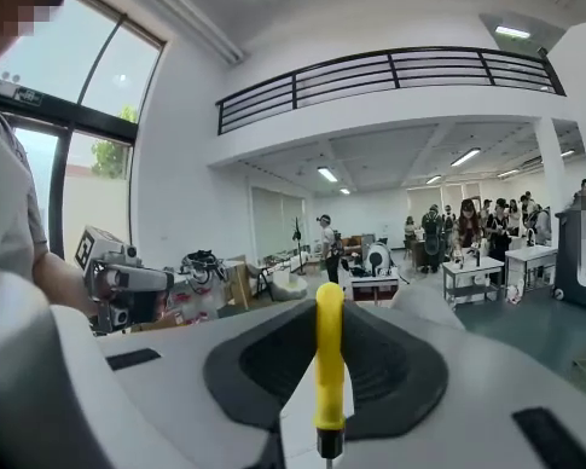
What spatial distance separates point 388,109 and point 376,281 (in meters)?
2.075

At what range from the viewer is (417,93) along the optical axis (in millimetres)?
1448

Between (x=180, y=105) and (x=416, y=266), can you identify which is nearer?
(x=180, y=105)

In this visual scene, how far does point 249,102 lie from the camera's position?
2665mm

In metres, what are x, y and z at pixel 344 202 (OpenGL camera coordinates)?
(1.554, 0.960, -5.276)

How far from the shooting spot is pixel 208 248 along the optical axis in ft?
9.837

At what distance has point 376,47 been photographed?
171.3cm

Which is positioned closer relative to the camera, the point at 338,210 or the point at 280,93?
the point at 280,93

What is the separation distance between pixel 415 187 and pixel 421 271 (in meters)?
2.507

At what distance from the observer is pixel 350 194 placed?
5180mm

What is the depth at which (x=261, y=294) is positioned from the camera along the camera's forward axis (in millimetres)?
4012

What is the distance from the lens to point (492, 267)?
1323mm

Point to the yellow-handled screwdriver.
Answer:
[328, 360]

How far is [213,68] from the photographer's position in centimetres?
264.8

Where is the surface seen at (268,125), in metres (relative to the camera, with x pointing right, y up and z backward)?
(-0.394, 1.520, -2.334)

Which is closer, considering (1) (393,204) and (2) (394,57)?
(2) (394,57)

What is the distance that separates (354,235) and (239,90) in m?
4.806

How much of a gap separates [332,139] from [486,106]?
7.608ft
